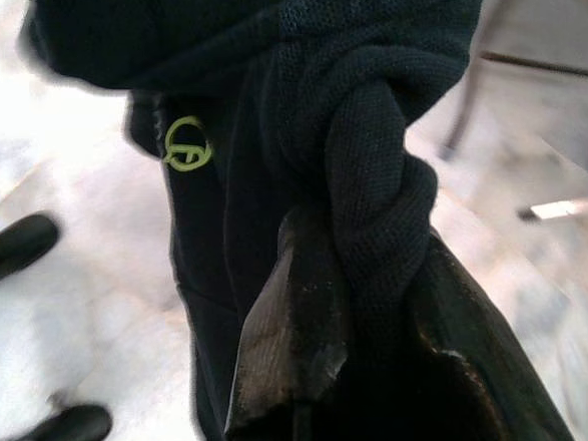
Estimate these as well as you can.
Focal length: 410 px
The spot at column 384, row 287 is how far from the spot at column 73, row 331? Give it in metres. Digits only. 0.659
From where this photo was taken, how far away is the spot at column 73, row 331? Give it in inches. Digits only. 23.6
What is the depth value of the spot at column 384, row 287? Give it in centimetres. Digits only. 6.1
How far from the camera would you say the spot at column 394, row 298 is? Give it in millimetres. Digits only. 60
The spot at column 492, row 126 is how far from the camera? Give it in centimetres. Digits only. 91.4
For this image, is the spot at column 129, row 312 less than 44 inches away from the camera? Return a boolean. True
